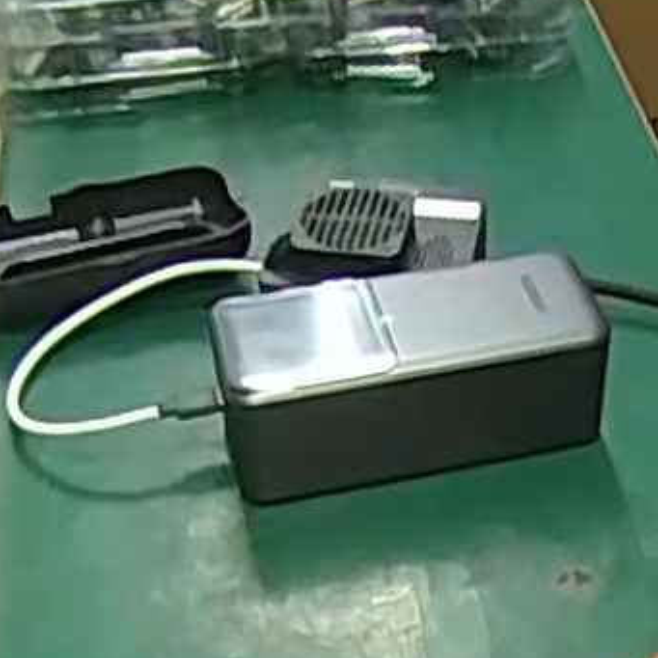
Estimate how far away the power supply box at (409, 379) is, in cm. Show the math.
Edges: (219, 397), (610, 337)
Physical size ≈ 13.8 cm
Apparent size = √((610 - 219)² + (397 - 337)²) = 396 px
Focal length ≈ 1350 px
Distance = focal length · physical size / apparent size = 1350 · 13.8 / 396 = 47.0 cm
